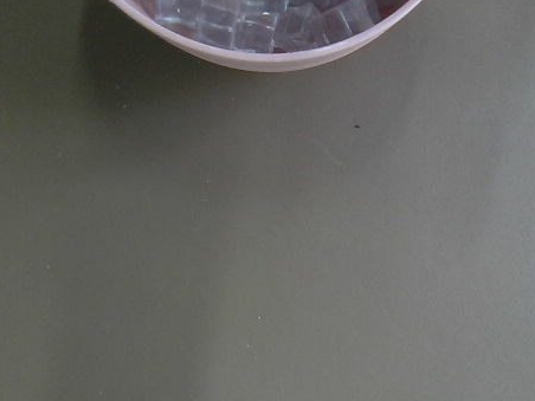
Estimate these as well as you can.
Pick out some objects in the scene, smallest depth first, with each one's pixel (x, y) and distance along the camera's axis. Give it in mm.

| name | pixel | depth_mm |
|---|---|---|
| clear ice cube | [300, 28] | 274 |
| clear ice cube | [255, 31] | 280 |

